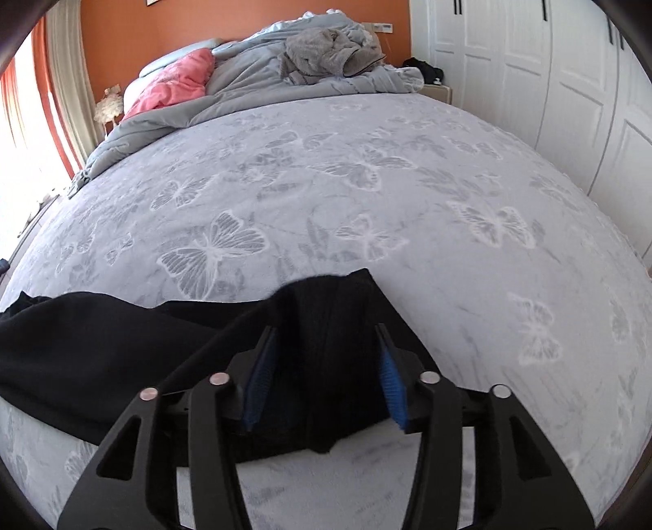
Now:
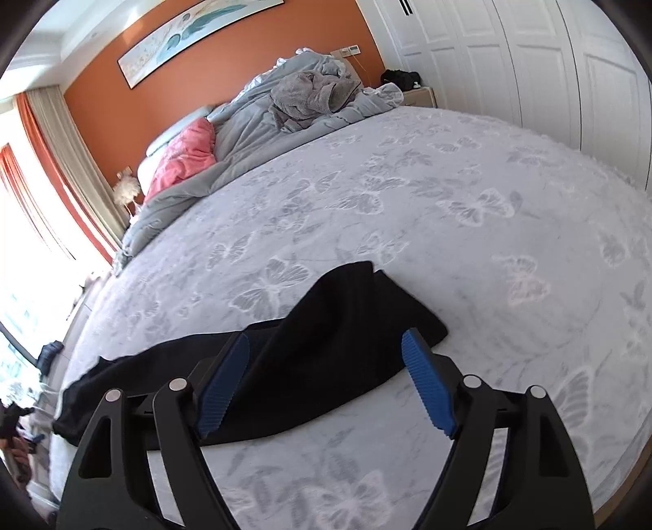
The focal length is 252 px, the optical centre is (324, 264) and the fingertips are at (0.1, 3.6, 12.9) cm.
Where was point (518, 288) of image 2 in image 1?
[531, 344]
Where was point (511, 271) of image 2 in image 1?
[526, 319]
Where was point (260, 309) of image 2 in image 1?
[191, 278]
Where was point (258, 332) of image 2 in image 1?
[189, 325]
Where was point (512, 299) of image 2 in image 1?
[523, 356]
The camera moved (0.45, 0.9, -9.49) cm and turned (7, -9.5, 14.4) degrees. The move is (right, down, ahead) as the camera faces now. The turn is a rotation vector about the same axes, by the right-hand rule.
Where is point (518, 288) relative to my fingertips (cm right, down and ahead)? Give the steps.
Match in image 1: (531, 344)
Lens distortion: too large to triangulate
Depth ≈ 20.5 cm
Right of the camera ≈ 20.3 cm
Down from the camera ≈ 2.5 cm
Offset = (right, down, depth) - fingertips = (20.3, 2.5, 20.5) - (0.1, 3.6, 12.9) = (20.2, -1.1, 7.6) cm
Between the fingers? no
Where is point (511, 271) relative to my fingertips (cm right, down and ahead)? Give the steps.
Match in image 1: (526, 319)
Lens distortion: too large to triangulate
Depth ≈ 22.2 cm
Right of the camera ≈ 20.7 cm
Down from the camera ≈ 0.8 cm
Offset = (right, down, depth) - fingertips = (20.7, 0.8, 22.2) - (0.1, 3.6, 12.9) = (20.6, -2.8, 9.3) cm
Between the fingers? no
